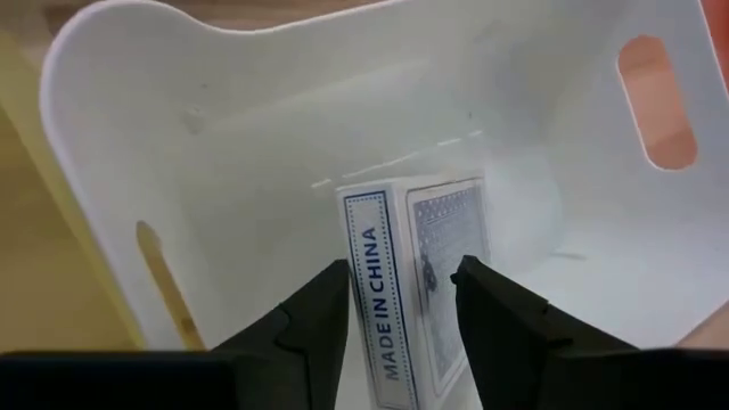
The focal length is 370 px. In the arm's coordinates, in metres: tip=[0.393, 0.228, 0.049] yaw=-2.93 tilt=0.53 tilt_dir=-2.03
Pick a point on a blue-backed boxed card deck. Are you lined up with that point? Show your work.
Blue-backed boxed card deck: pixel (416, 273)
Spot straight below the gripper: (401, 273)
Gap right in the image ~ -0.001 m
Gap up in the image ~ 0.001 m
Image right, in the arm's axes = (cos(yaw), sin(yaw)) = (cos(-2.93), sin(-2.93)) = (-0.978, -0.210)
Image up, in the arm's axes = (-sin(yaw), cos(yaw)) = (0.210, -0.978)
Move = gap right * image right + gap up * image up = -0.001 * (-0.978, -0.210) + 0.001 * (0.210, -0.978) = (0.001, -0.001) m
New position = tip + move = (0.393, 0.228) + (0.001, -0.001) = (0.394, 0.227) m
Distance to move = sqrt(0.001**2 + (-0.001)**2) = 0.001 m
Lined up (within 0.02 m)? 0.001 < 0.02, so yes
